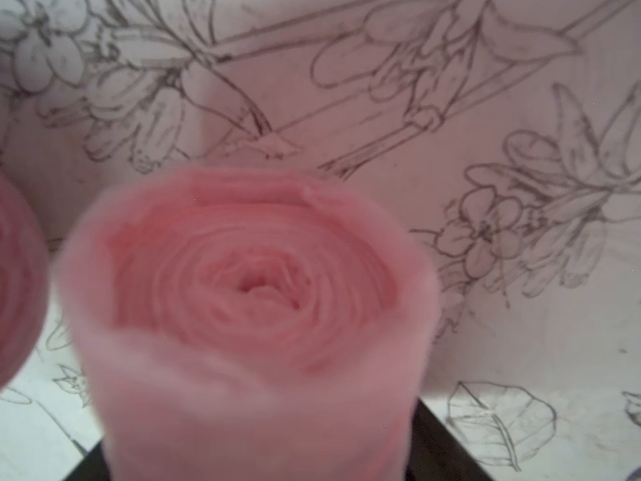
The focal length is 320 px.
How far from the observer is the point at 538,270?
0.297 feet

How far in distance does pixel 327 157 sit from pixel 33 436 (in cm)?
13.3

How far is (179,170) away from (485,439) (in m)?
0.126

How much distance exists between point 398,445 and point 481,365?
38mm

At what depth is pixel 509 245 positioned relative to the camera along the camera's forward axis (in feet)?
0.282

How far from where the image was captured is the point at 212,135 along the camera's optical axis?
0.213 ft

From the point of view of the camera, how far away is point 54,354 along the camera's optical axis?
0.284ft

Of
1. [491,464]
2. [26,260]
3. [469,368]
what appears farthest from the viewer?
[491,464]

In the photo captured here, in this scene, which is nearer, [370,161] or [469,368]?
[370,161]

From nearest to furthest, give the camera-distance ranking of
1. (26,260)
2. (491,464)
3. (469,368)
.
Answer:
1. (26,260)
2. (469,368)
3. (491,464)

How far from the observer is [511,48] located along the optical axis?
65 millimetres

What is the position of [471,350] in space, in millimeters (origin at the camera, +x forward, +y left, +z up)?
(101, -42, -29)

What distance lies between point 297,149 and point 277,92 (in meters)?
0.012

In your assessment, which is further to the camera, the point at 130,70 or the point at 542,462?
the point at 542,462

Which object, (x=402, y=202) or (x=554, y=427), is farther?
(x=554, y=427)

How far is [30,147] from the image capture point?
0.061 meters

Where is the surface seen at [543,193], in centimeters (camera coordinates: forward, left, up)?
(8.1, -5.1, 1.1)

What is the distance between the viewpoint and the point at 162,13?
5.4 centimetres

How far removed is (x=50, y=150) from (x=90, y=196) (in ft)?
0.039

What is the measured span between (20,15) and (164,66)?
27 millimetres

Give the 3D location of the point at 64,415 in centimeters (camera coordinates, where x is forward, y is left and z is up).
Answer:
(9.8, 8.5, -5.4)

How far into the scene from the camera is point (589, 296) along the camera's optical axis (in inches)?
3.79

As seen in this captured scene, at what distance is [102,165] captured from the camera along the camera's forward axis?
2.54 inches
